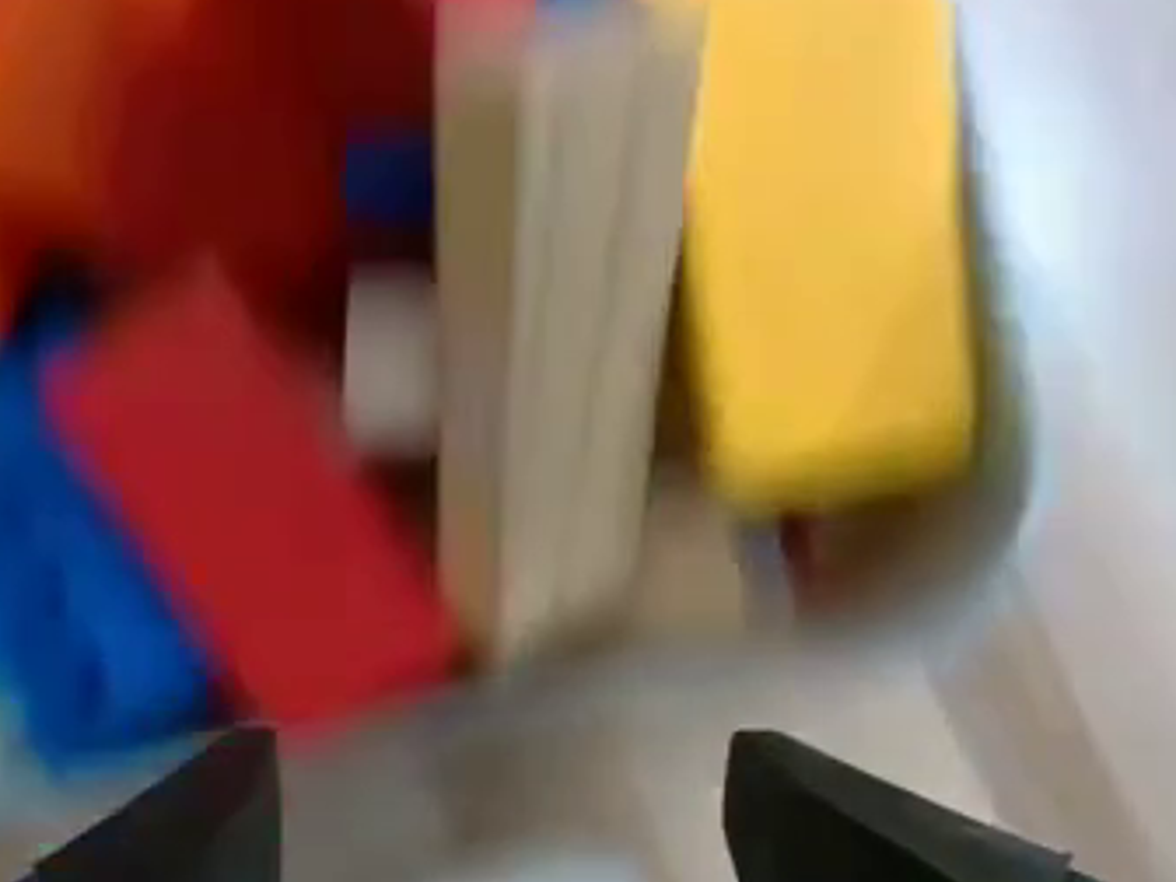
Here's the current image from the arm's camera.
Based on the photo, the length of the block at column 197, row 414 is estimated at 60 mm.
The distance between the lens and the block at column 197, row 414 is 143 mm.
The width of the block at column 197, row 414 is 29 mm.
